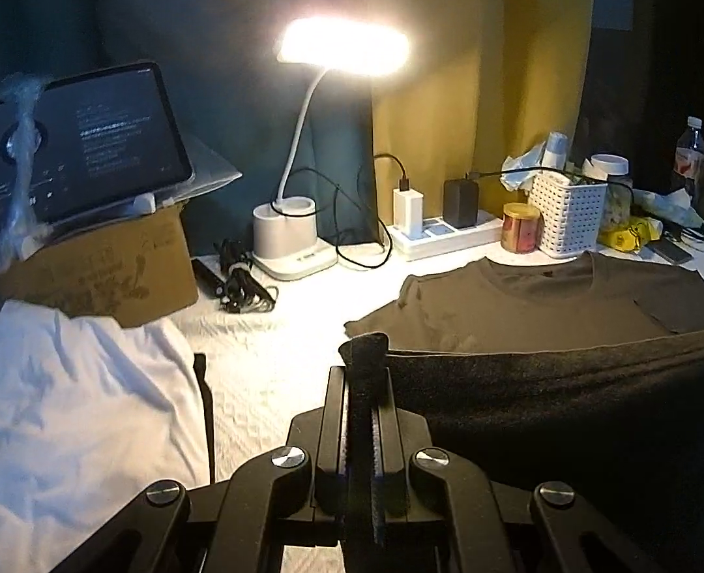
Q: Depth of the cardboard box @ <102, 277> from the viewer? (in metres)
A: Maybe 0.354 metres.
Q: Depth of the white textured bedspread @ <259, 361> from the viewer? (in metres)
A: Maybe 0.373 metres.
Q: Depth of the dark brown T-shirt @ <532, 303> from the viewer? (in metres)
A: Maybe 0.432 metres.
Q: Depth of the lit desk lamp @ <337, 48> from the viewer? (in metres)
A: Maybe 0.338 metres.
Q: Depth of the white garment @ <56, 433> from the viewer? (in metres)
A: Maybe 0.228 metres.
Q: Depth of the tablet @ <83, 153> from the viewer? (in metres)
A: Maybe 0.326 metres.
